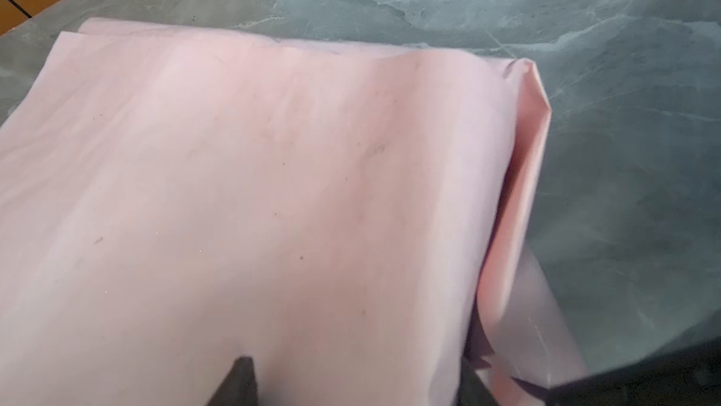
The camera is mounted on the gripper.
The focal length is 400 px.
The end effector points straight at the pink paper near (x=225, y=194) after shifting 3.6 cm left and 2.4 cm up.
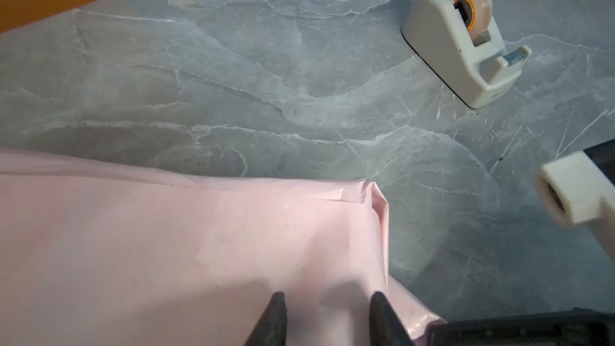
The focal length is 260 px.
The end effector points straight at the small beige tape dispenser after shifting 11.2 cm right and 8.3 cm up.
